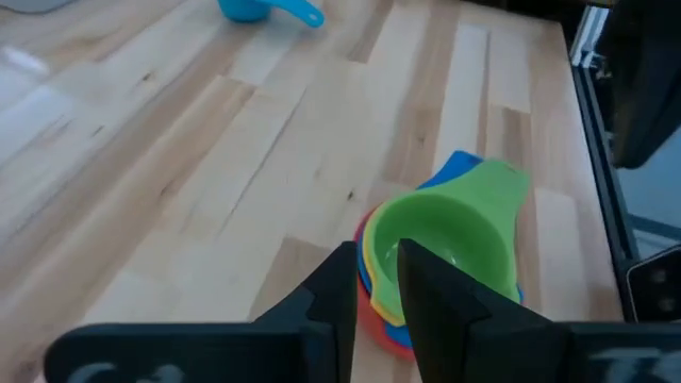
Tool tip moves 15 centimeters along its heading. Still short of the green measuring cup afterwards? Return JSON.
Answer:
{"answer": false}
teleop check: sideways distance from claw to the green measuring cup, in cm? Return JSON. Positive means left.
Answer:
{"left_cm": -5.2}
